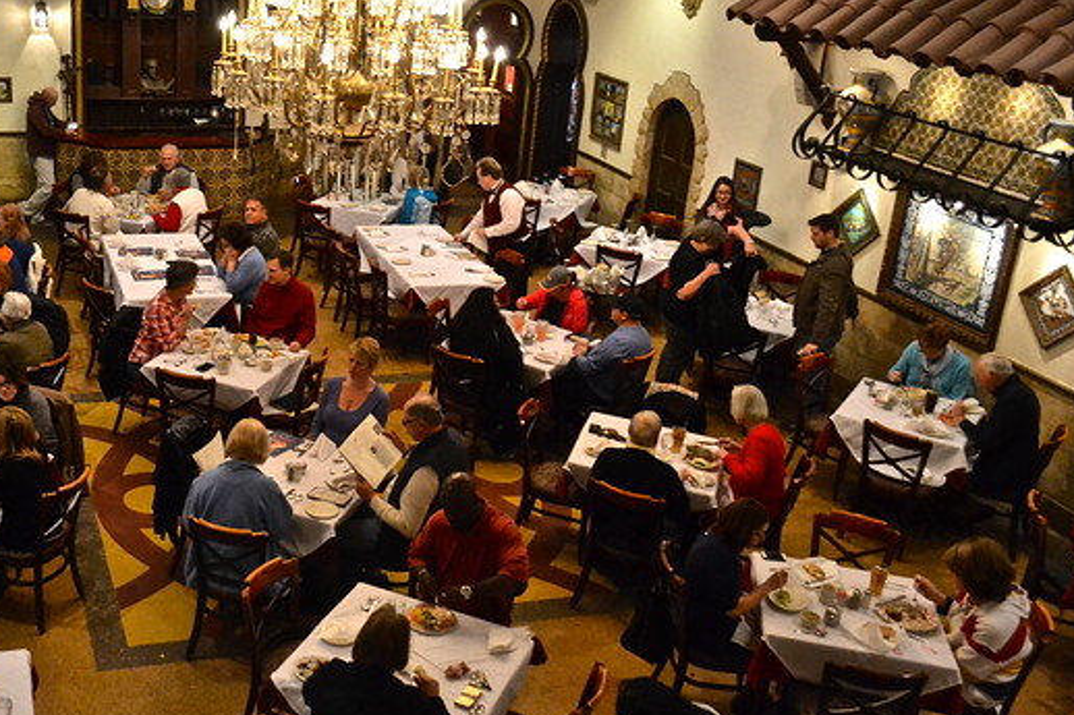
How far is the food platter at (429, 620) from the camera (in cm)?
557.2
